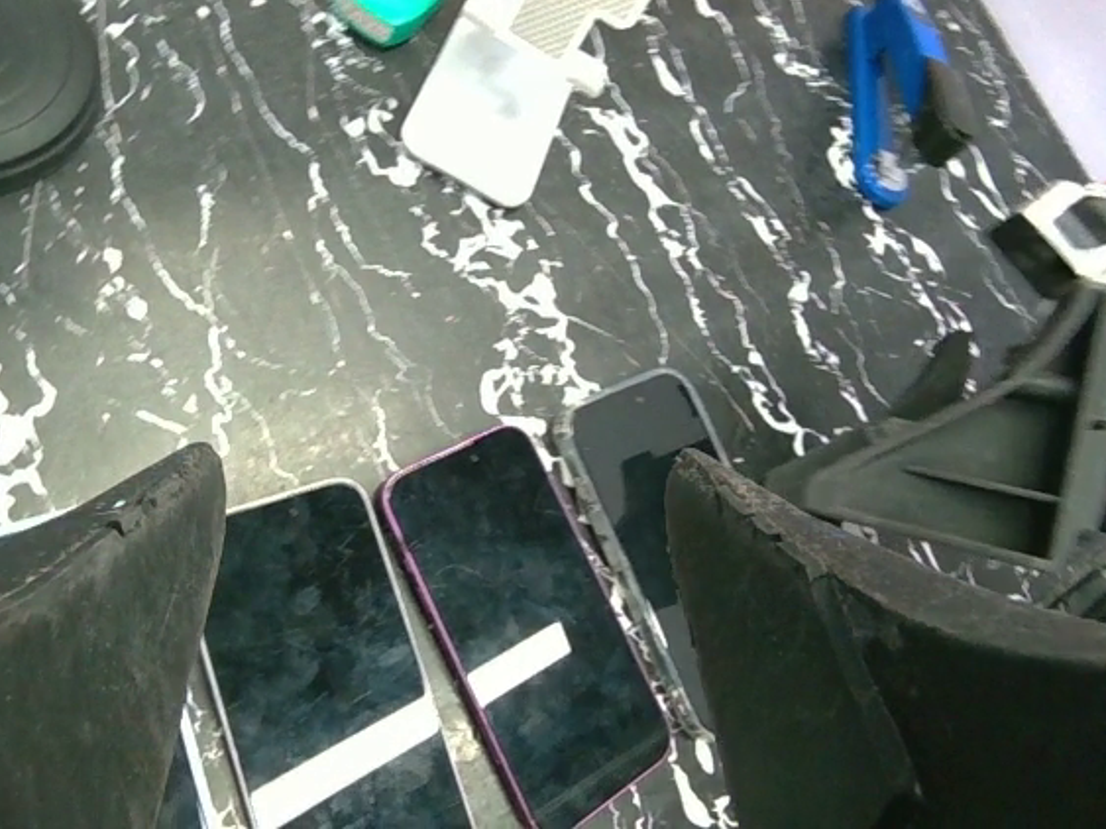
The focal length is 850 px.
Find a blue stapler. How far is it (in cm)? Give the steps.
Location: (896, 52)
Opposite edges: (854, 99), (966, 94)
Size in the image = sqrt((966 - 854)**2 + (99 - 94)**2) = 112 px
Real size ~ 6.4 cm
Depth = focal length * real size / size in the image = 850 * 6.4 / 112 = 48.6 cm
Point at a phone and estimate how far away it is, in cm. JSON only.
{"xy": [537, 651], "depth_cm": 32.6}
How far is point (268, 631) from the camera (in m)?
0.290
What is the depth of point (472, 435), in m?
0.355
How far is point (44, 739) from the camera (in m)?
0.085
